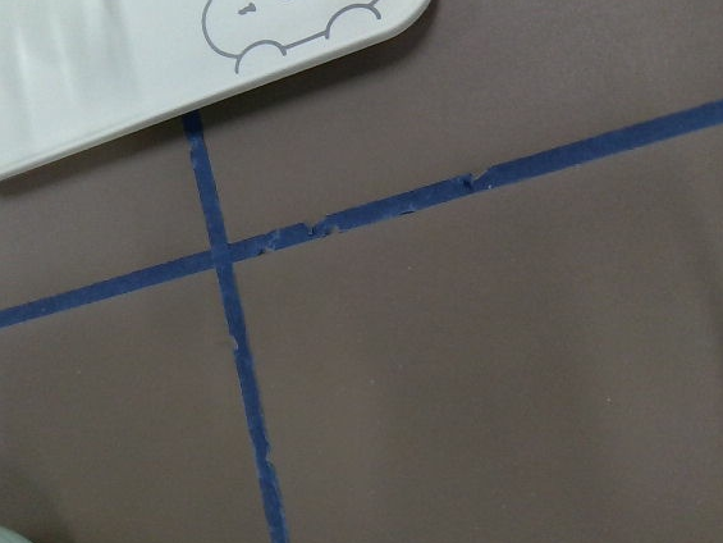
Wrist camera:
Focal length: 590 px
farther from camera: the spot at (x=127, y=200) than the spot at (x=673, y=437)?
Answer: yes
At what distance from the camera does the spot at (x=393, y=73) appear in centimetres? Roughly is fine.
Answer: roughly 28 centimeters
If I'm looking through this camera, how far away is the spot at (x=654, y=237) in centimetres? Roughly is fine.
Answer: roughly 25 centimeters
